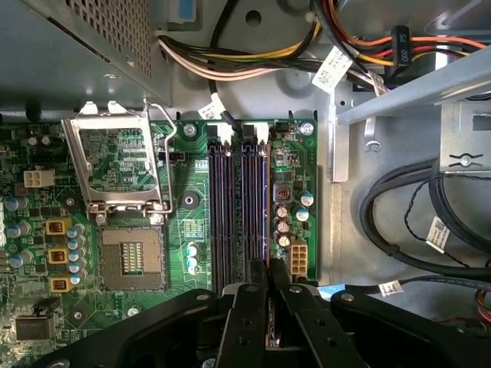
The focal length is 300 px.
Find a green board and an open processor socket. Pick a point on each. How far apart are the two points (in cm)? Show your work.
Green board: at (191, 222), depth ≈ 19.2 cm
Open processor socket: at (130, 253), depth ≈ 19.2 cm
Difference in the image plane ≈ 4.4 cm
Depth difference = 19.2 - 19.2 = 0.0 cm
Total distance = sqrt(difference in the image plane^2 + depth difference^2) = sqrt(4.4^2 + 0.0^2) = 4.4 cm
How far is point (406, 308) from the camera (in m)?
0.214
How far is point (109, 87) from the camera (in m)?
0.133
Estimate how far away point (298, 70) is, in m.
0.194
